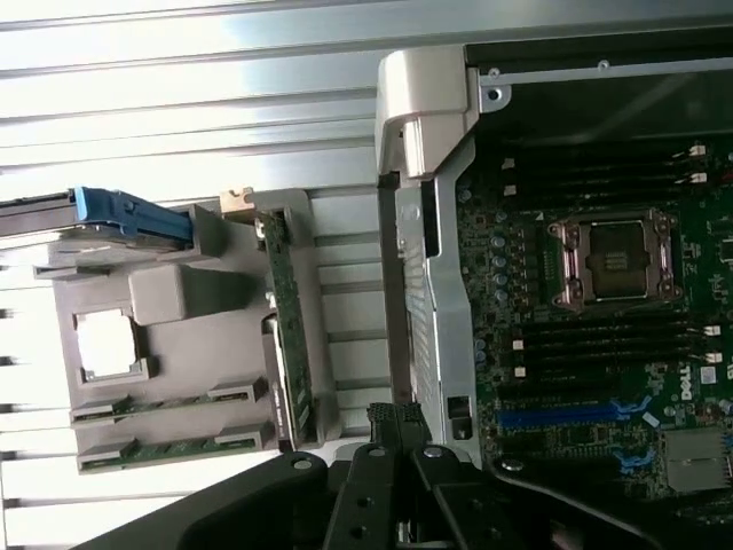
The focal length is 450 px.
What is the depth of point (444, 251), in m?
0.22
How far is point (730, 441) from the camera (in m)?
0.35
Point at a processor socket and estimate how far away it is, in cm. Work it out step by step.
Position in the image: (616, 252)
Opposite edges: (562, 265), (671, 255)
Size in the image = √((671 − 562)² + (265 − 255)²) = 109 px
True size ≈ 8.6 cm
Depth = focal length × true size / size in the image = 450 × 8.6 / 109 = 35.5 cm
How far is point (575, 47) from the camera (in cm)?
20.1
